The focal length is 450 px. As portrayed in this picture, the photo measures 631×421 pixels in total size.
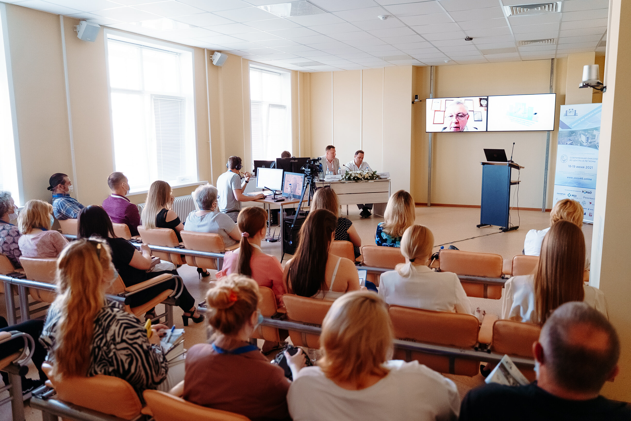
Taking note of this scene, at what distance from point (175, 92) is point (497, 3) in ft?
16.1

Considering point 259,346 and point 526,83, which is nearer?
point 259,346

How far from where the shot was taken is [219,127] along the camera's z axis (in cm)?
805

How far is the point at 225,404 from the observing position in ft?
4.73

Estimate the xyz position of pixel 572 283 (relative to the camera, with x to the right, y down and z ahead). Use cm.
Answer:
(115, 33, 201)

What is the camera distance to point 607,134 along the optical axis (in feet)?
8.13

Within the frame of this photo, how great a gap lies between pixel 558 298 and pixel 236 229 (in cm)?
301

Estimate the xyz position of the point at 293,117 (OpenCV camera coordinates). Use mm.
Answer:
(-513, -2141, 10344)

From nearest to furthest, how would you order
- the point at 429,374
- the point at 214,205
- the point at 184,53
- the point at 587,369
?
the point at 587,369 → the point at 429,374 → the point at 214,205 → the point at 184,53

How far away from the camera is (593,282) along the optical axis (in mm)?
2611

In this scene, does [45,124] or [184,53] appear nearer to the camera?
[45,124]

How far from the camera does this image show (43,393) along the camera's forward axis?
183 centimetres

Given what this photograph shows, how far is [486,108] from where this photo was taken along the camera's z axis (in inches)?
372

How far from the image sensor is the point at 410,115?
9.83 meters

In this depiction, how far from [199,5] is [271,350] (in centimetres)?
391

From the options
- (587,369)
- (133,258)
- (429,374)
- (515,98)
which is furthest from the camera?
(515,98)

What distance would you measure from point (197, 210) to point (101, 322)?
2.73 metres

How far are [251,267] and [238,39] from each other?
5274mm

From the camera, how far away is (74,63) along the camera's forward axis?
548 cm

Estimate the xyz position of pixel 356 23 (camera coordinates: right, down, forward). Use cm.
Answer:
(55, -249, 596)

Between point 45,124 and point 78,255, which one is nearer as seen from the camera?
point 78,255

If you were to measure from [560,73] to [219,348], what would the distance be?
31.8 feet

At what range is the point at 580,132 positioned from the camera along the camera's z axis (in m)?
8.09
